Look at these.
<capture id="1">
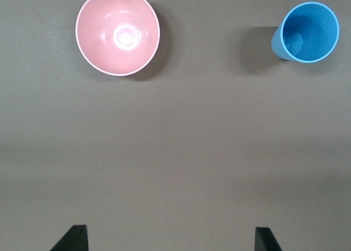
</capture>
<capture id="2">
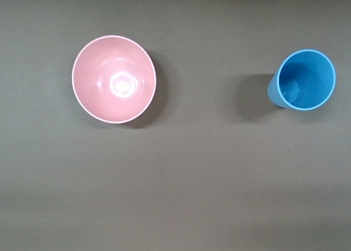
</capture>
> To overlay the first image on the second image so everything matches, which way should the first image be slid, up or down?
down
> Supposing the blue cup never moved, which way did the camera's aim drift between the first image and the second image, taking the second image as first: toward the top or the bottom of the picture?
the bottom
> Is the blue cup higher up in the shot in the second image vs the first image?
no
